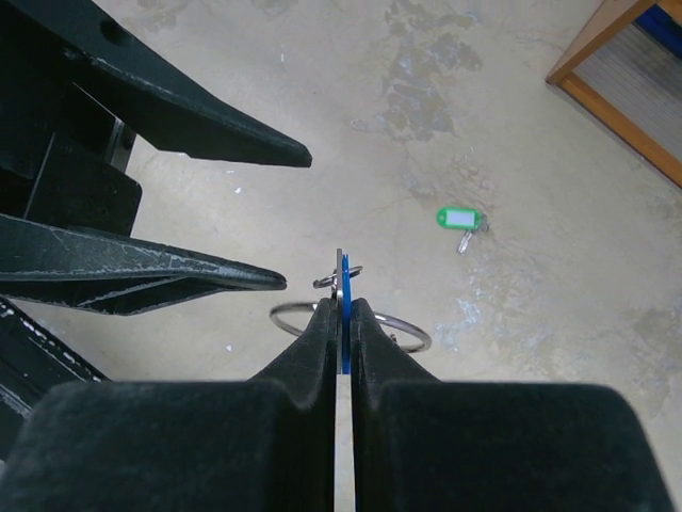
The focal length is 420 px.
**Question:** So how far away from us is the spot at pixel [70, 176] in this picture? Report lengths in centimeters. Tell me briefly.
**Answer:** From where the picture was taken, the spot at pixel [70, 176] is about 15.5 cm away.

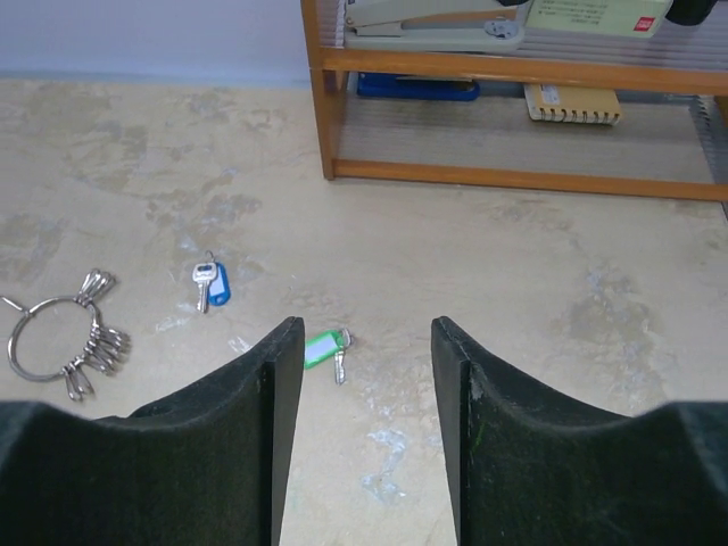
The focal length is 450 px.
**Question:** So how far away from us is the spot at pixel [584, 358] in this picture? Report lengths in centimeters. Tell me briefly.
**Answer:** From where the picture was taken, the spot at pixel [584, 358] is about 40.6 cm away.

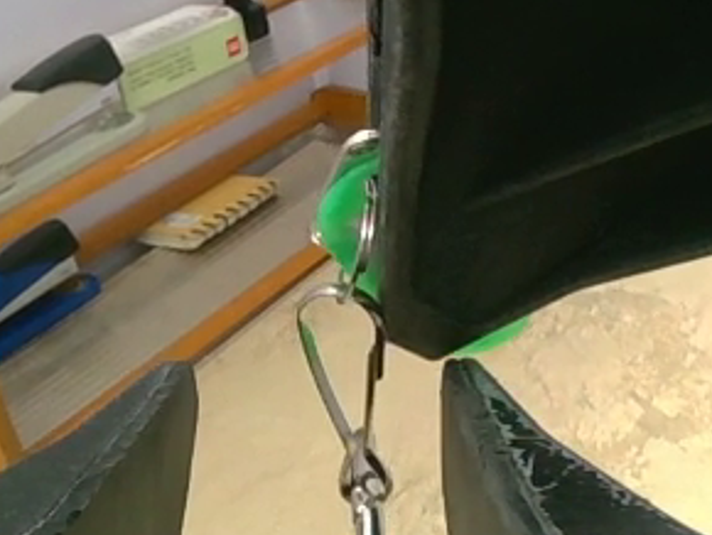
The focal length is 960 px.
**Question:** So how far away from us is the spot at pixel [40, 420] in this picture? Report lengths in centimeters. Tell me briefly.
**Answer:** From where the picture was taken, the spot at pixel [40, 420] is about 59.1 cm away.

